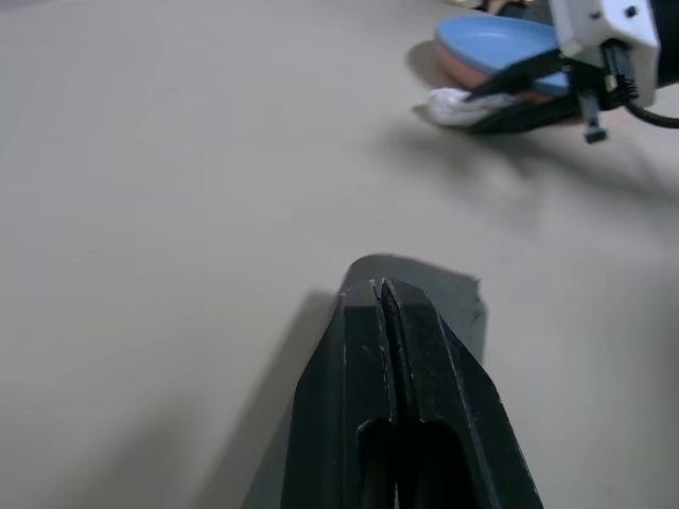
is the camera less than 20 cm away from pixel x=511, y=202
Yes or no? no
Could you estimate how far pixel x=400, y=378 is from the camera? about 6.4 cm
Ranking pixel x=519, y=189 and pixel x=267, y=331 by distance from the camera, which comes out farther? pixel x=519, y=189
